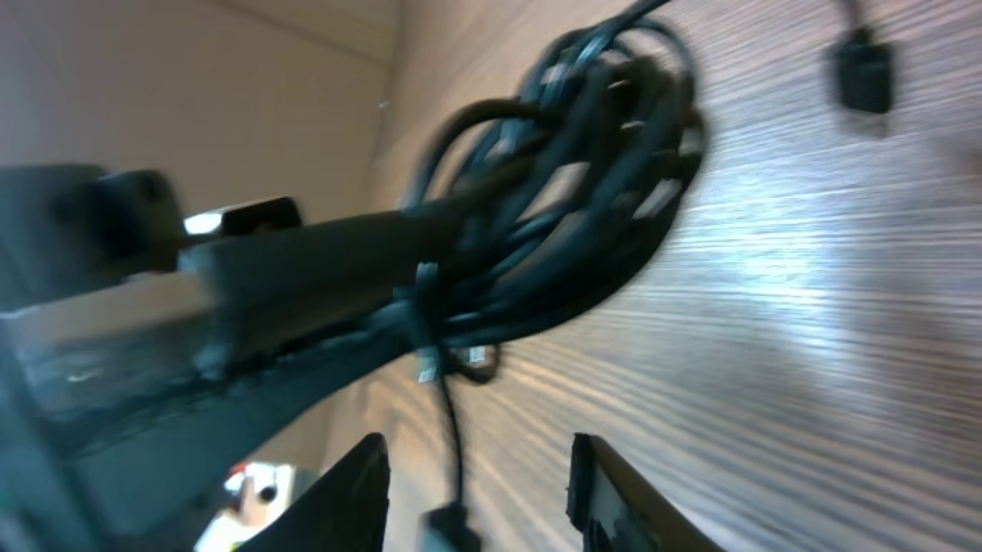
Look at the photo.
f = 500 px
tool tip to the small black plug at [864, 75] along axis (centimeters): 10
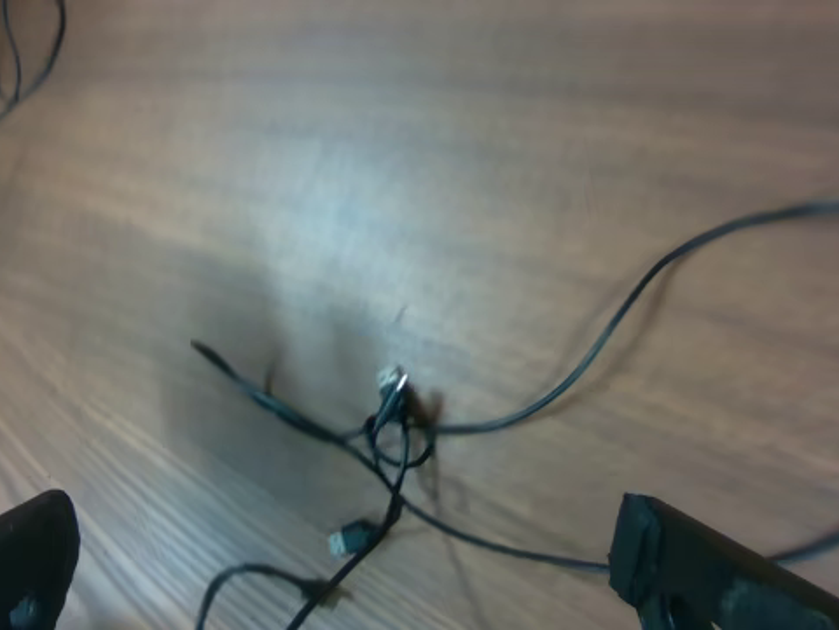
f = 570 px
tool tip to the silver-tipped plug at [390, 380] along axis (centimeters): 21
